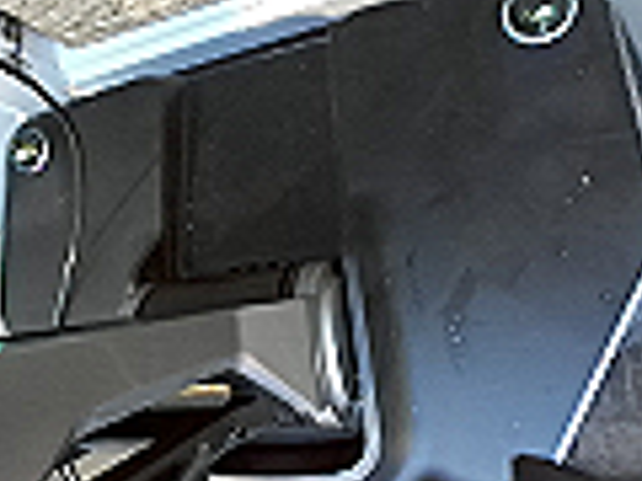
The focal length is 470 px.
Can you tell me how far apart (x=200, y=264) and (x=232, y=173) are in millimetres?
104

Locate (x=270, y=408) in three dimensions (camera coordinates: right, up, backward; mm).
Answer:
(-31, -101, -276)

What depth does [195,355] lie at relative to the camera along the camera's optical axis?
203 millimetres

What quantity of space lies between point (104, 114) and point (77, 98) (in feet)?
0.160

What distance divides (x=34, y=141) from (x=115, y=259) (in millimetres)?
184

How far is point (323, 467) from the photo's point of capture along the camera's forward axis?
382 mm

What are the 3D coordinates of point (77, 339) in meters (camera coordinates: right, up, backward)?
(-0.077, -0.031, -0.140)

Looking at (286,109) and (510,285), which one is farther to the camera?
(286,109)

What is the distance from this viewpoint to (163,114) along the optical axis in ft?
1.647

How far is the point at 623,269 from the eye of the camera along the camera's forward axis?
36.3cm

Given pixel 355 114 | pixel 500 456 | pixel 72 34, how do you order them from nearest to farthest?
pixel 500 456
pixel 355 114
pixel 72 34

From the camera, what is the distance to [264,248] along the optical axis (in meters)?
0.463

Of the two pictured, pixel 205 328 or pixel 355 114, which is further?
pixel 355 114

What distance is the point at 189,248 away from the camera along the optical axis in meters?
0.485

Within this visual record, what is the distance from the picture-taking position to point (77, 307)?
48.2 centimetres

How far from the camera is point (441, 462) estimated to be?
0.369 m

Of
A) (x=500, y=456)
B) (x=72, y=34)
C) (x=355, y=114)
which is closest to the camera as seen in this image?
(x=500, y=456)

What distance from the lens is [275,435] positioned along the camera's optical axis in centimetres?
43.4

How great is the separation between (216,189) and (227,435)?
0.310 metres

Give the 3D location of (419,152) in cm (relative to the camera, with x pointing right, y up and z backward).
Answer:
(8.5, 7.7, -41.8)

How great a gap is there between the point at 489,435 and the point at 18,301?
0.503m

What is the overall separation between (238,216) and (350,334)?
0.614 ft

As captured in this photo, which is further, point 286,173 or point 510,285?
point 286,173
